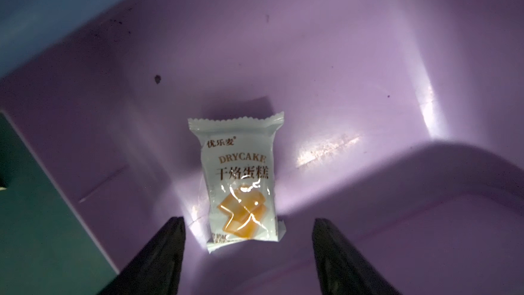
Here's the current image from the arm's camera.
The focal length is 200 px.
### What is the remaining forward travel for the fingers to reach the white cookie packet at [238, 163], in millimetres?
28

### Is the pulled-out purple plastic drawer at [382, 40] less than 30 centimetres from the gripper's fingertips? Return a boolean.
true

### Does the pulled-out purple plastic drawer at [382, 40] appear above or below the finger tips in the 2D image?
above

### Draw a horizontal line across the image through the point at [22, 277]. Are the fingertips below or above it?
above

